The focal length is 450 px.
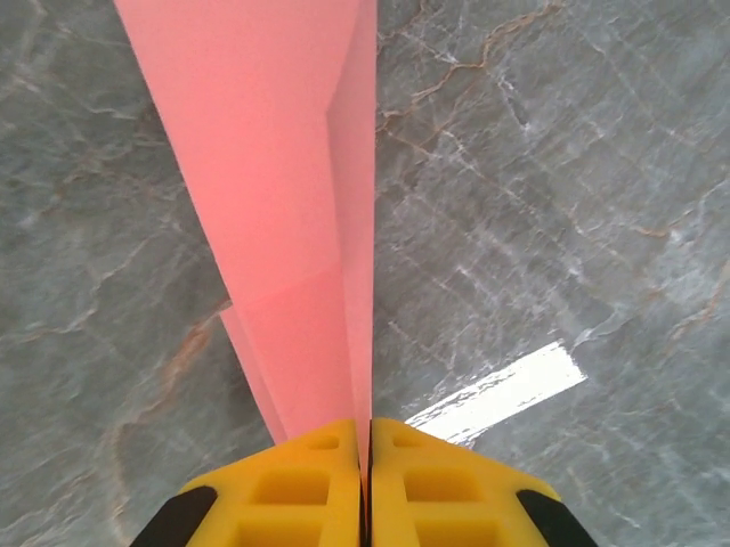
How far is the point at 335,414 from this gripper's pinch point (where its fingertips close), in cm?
4.3

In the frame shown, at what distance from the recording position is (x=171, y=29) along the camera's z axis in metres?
0.13

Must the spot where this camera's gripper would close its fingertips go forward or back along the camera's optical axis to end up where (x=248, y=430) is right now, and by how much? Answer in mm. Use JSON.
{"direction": "forward", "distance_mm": 39}

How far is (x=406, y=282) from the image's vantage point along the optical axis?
0.14 m

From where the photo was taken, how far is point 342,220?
5.32 inches

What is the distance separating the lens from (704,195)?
143mm

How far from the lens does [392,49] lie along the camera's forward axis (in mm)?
133

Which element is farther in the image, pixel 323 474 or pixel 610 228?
pixel 610 228

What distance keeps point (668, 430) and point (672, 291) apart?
4.5 centimetres

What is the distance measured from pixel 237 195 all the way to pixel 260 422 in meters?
0.07

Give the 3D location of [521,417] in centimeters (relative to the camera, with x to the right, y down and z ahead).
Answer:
(5.1, 4.5, 14.0)

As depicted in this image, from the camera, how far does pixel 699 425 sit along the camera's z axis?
0.476ft

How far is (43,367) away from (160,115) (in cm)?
7.9

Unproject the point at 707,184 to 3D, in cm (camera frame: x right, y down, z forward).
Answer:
(11.2, -2.9, 14.4)

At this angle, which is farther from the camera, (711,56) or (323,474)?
(711,56)

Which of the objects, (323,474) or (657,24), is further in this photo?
(657,24)

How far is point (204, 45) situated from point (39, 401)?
11.3cm

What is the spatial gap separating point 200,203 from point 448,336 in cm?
8.4

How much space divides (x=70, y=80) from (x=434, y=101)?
4.12 inches

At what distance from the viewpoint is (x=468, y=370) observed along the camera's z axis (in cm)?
13.8

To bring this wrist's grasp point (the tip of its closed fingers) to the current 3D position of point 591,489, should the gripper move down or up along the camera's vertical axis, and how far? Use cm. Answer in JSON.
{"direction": "down", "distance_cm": 3.4}

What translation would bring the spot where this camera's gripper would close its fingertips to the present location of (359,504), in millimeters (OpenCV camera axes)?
(-1, -1, -27)

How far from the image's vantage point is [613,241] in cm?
14.1

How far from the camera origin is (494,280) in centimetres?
13.8

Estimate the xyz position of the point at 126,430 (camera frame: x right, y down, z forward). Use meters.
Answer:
(-0.068, 0.045, 0.129)
